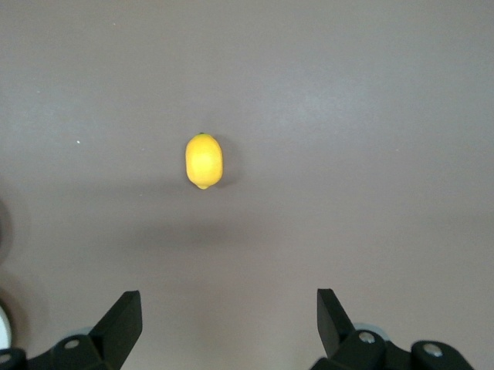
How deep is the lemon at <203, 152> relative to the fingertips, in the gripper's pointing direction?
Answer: 31.5 centimetres
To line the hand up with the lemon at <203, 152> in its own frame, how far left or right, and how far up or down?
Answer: left 5.7 centimetres, up 7.7 centimetres
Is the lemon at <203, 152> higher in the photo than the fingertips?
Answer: yes
